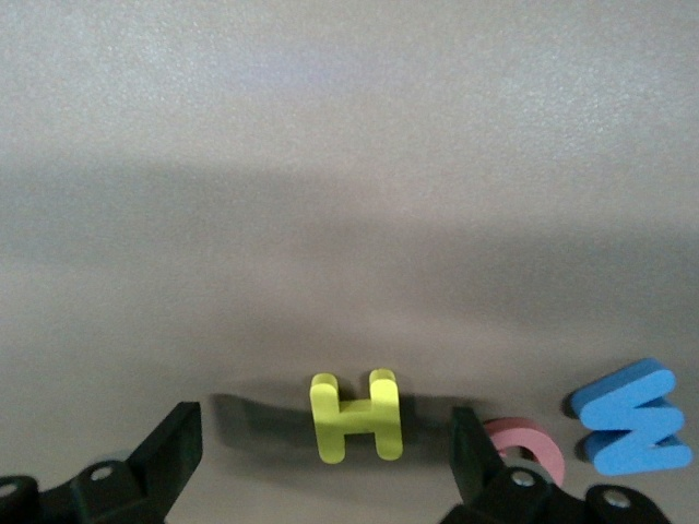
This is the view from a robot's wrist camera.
### distance from camera to the spot at <664, 131>?
5 in

### I want to know how far the spot at <68, 209> is from the camera.
5 in

### distance camera the spot at <263, 326>
6 in

